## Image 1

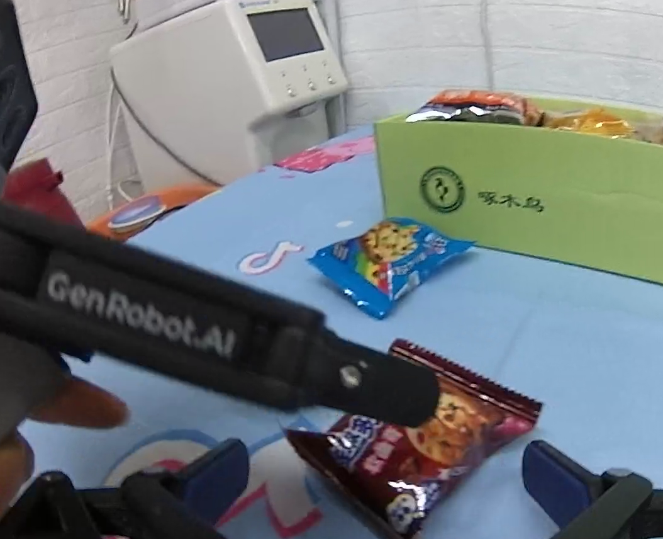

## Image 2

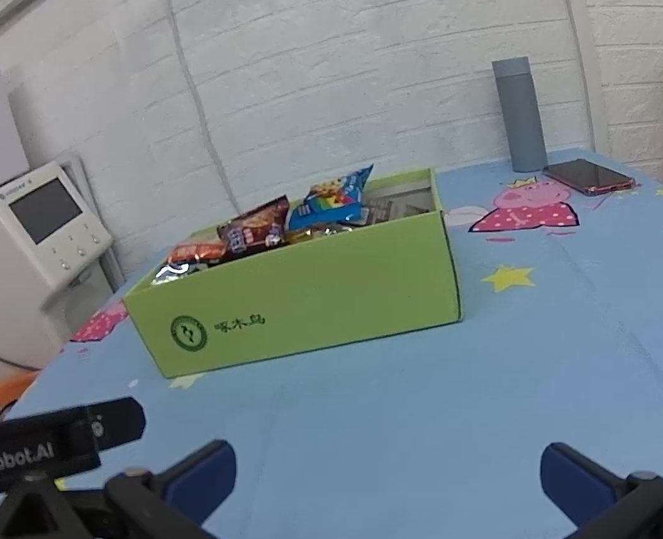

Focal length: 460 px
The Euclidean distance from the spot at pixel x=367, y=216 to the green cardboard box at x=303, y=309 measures 9.6 centimeters.
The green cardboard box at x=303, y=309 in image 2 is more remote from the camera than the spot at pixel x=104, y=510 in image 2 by 29.2 centimeters.
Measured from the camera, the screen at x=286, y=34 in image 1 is 75.9 centimeters away.
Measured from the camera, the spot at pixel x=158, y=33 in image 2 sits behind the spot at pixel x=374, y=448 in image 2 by 50.0 centimeters.
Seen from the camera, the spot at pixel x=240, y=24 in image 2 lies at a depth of 74.3 centimeters.
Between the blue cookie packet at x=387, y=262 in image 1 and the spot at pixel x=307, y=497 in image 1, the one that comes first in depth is the spot at pixel x=307, y=497 in image 1.
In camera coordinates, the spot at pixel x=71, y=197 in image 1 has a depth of 98.5 centimeters.
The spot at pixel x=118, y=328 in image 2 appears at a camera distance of 60.7 centimeters.
